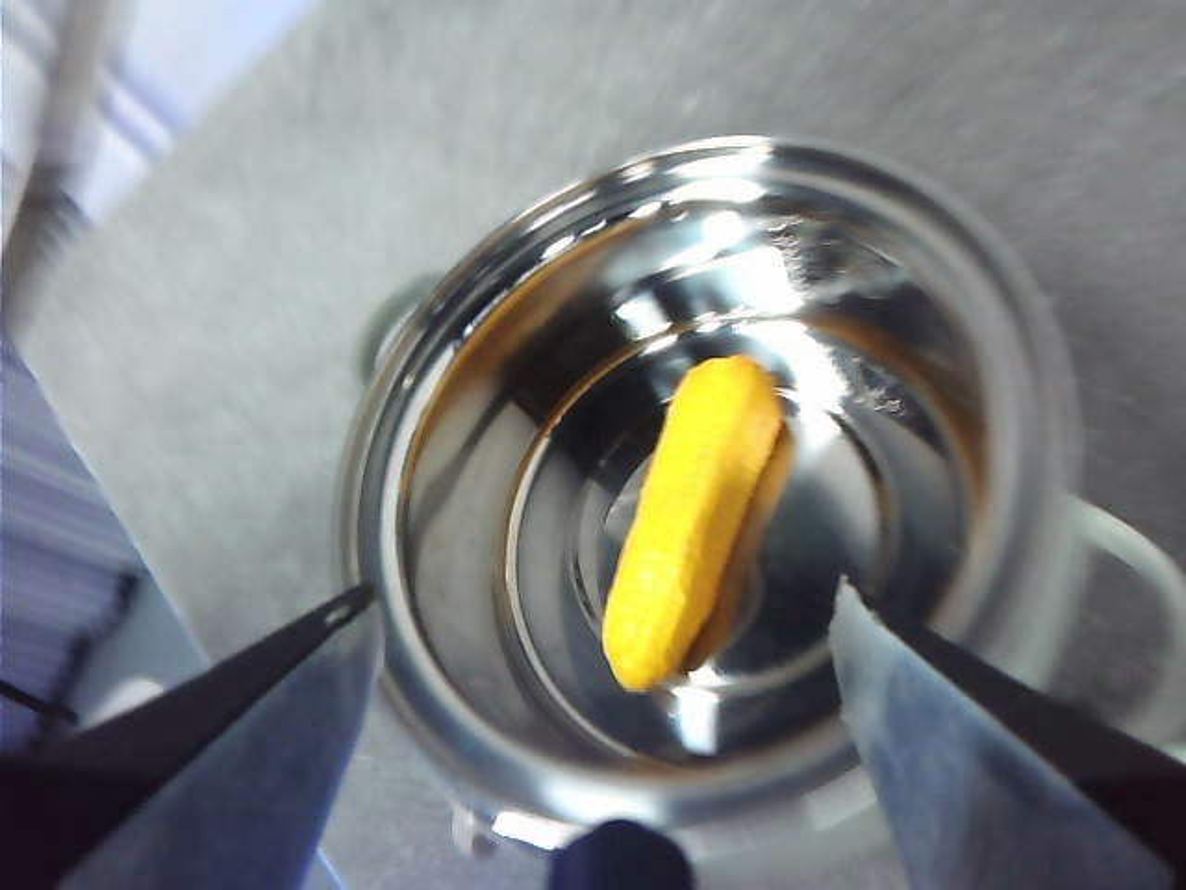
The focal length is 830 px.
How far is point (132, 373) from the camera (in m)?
0.634
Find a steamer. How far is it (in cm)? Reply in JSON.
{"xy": [428, 371], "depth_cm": 32.6}
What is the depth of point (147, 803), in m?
0.073
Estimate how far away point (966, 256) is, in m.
0.256
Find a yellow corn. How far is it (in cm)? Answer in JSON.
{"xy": [695, 521], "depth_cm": 30.1}
